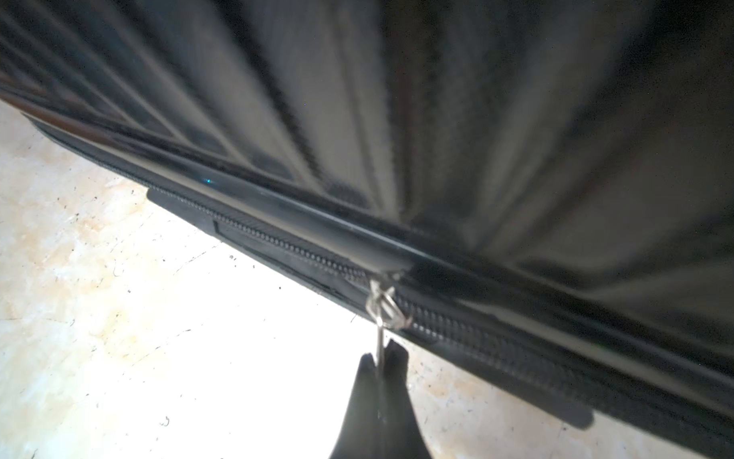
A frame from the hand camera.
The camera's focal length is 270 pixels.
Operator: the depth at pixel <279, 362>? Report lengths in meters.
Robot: Its depth is about 0.193 m.
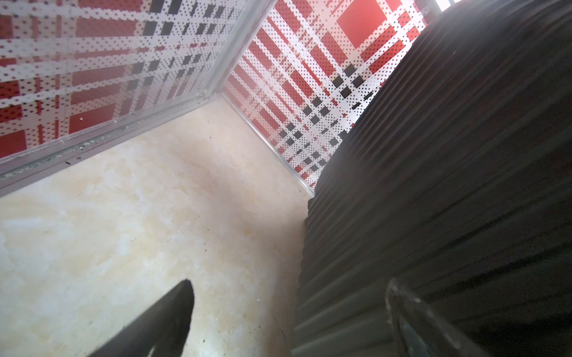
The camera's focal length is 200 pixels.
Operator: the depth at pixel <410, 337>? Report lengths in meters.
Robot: Its depth is about 0.079 m.
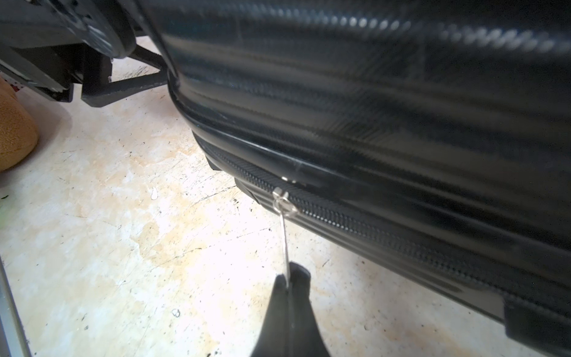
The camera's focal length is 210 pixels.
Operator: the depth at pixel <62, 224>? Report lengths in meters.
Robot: Its depth is about 0.250 m.
